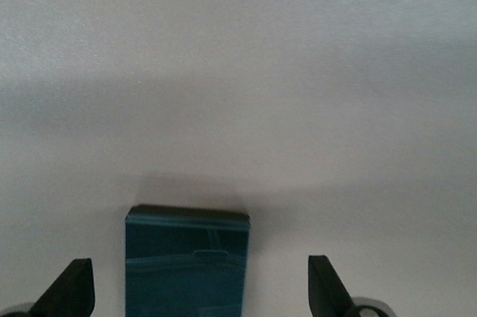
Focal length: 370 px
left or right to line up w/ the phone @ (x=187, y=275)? left
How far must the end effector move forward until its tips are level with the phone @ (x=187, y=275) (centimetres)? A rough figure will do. 4
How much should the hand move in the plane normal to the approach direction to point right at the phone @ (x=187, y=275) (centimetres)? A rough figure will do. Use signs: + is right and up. (-1, -3)
